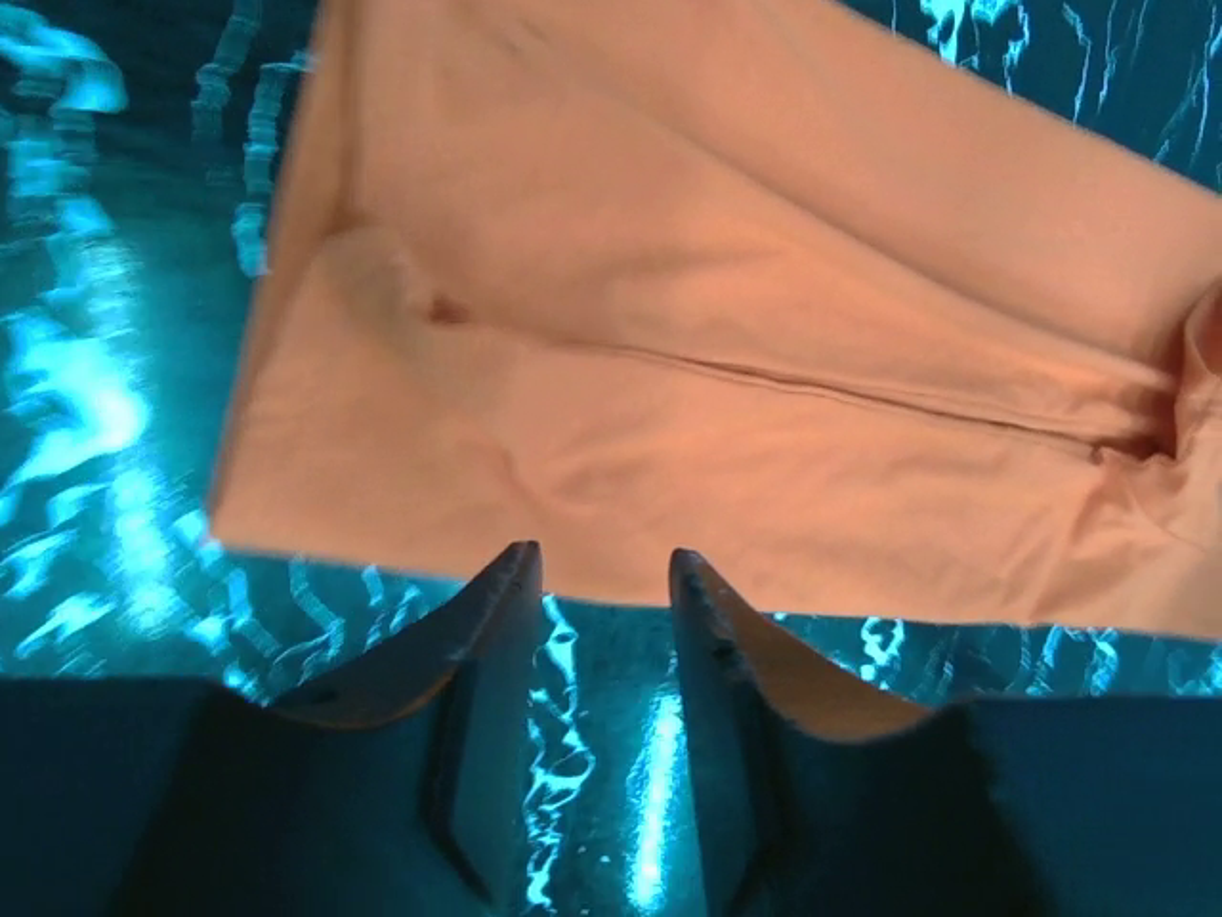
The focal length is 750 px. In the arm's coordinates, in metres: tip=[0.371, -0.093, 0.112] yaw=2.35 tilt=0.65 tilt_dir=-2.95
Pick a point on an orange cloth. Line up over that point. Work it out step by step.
Orange cloth: pixel (722, 277)
Where the gripper would land: (489, 435)
Offset right in the image ~ 0.077 m
Offset up in the image ~ 0.046 m
Image right, in the arm's axes = (cos(yaw), sin(yaw)) = (cos(2.35), sin(2.35)) = (-0.703, 0.711)
Image up, in the arm's axes = (-sin(yaw), cos(yaw)) = (-0.711, -0.703)
Move = offset right * image right + offset up * image up = 0.077 * (-0.703, 0.711) + 0.046 * (-0.711, -0.703) = (-0.087, 0.022) m
New position = tip + move = (0.371, -0.093) + (-0.087, 0.022) = (0.284, -0.071) m
Length of the move = sqrt((-0.087)**2 + 0.022**2) = 0.090 m
Already lined up (within 0.02 m)? 0.090 >= 0.02, so no
